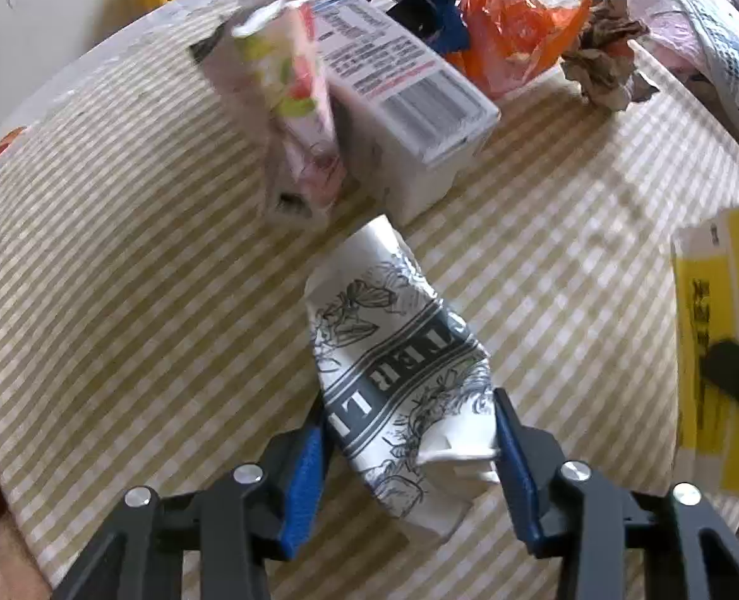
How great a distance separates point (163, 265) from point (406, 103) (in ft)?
0.373

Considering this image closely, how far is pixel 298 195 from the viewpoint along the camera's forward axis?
4.71 inches

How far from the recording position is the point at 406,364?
4.15 inches

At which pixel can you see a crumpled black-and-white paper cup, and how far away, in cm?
(399, 373), 10.5 cm

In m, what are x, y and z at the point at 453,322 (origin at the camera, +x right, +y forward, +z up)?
(0.023, 0.105, -0.006)

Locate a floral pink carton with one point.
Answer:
(290, 88)

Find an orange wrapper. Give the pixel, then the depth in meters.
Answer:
[511,36], 0.142 meters

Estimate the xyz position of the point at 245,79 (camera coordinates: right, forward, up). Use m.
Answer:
(-0.038, 0.097, 0.064)

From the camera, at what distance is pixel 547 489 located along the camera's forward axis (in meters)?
0.068

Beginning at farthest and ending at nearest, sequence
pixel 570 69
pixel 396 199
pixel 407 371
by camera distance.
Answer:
1. pixel 570 69
2. pixel 396 199
3. pixel 407 371

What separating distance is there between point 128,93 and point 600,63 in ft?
0.905

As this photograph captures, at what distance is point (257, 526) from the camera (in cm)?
6.7

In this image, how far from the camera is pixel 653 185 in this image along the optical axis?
0.584 ft

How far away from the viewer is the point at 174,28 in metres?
0.202

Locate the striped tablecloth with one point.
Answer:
[131, 307]

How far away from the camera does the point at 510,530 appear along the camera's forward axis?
120 mm

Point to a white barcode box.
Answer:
(405,88)

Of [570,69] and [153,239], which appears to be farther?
[570,69]

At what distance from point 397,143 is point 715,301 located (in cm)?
13.5

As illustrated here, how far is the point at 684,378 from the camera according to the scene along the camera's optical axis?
11.2cm

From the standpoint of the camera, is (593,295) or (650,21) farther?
(650,21)

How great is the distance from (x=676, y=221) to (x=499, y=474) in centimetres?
19.0
